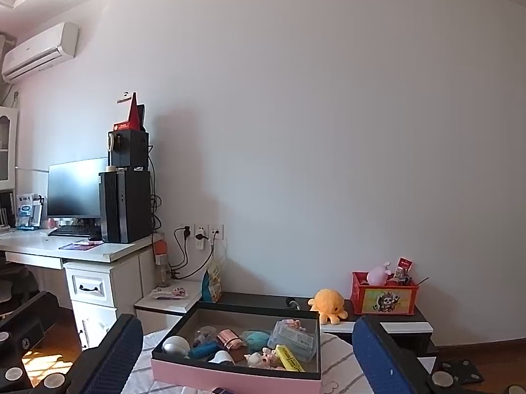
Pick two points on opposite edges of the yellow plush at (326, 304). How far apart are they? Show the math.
True span ≈ 18.0 cm
Edge pixels: (320, 289), (335, 324)
Span in the image = √((335 − 320)² + (324 − 289)²) = 38 px
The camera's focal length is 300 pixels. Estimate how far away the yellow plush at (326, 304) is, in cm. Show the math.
Depth = focal length × true span / span in the image = 300 × 18.0 / 38 = 142.1 cm
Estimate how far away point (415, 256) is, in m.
1.52
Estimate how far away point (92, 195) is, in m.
1.63
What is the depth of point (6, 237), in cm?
160.5
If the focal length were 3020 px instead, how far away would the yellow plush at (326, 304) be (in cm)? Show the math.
Depth = focal length × true span / span in the image = 3020 × 18.0 / 38 = 1430.5 cm
